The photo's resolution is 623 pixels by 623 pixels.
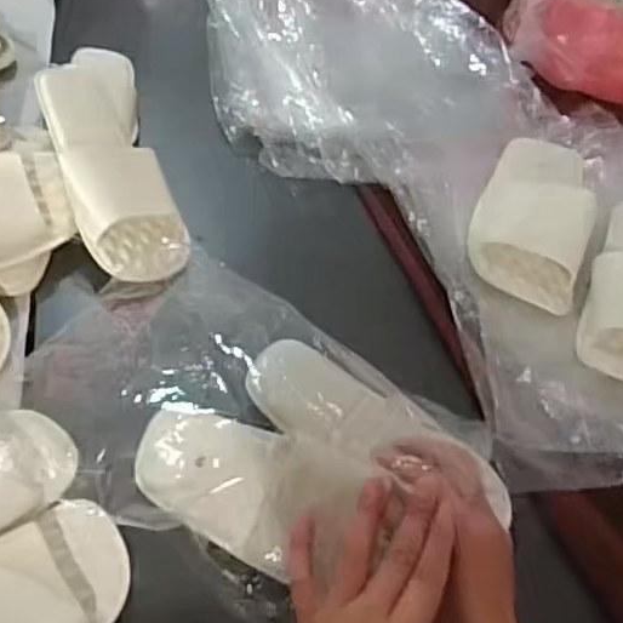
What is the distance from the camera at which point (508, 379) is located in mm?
634

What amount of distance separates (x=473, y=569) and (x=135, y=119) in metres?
0.621

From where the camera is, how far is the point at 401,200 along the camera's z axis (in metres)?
0.791

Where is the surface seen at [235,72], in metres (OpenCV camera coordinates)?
(-0.099, -0.312, 0.897)

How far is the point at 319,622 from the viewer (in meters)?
0.444

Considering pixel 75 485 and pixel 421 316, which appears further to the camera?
pixel 421 316

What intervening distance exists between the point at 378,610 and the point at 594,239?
0.515 meters

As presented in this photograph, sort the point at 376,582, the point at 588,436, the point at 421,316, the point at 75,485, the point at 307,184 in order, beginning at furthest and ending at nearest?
the point at 307,184
the point at 421,316
the point at 588,436
the point at 75,485
the point at 376,582

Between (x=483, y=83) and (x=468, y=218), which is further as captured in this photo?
(x=483, y=83)

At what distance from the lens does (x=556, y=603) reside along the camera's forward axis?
1.874ft

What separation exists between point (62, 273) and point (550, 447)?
47.0 centimetres

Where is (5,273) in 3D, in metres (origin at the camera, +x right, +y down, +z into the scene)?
(-0.293, -0.037, 0.659)

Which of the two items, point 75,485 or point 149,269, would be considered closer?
point 75,485

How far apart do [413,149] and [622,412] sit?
0.373 m

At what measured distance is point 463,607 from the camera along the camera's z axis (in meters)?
0.471

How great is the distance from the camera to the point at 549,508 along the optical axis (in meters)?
0.599

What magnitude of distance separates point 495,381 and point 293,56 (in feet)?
1.692

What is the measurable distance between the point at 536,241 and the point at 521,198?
0.052 m

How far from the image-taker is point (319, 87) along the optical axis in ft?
2.895

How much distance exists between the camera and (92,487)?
555 mm

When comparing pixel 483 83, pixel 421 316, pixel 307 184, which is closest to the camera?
pixel 421 316

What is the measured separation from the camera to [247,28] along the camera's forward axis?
962 millimetres

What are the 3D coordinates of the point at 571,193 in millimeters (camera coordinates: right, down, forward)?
(265, -124, 751)
